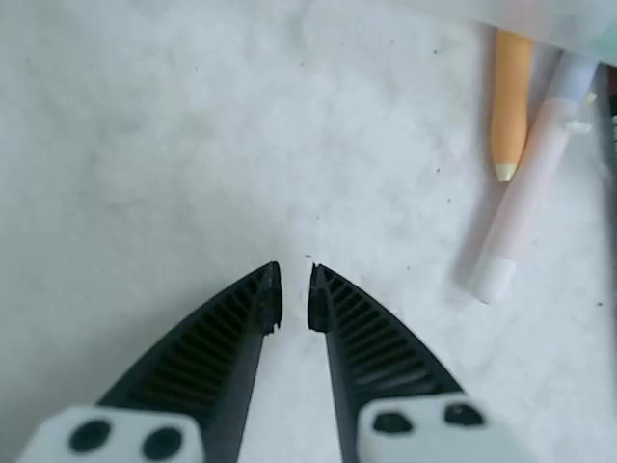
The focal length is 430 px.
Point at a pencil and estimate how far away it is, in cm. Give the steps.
Position in the image: (509, 92)
Edges: (507, 182), (513, 33)
Span in the image = sqrt((513 - 507)^2 + (182 - 33)^2) = 149 px
True span: about 6.2 cm
Depth = focal length * true span / span in the image = 430 * 6.2 / 149 = 17.9 cm
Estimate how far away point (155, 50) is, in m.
0.162
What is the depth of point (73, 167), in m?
0.156
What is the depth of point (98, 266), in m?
0.155
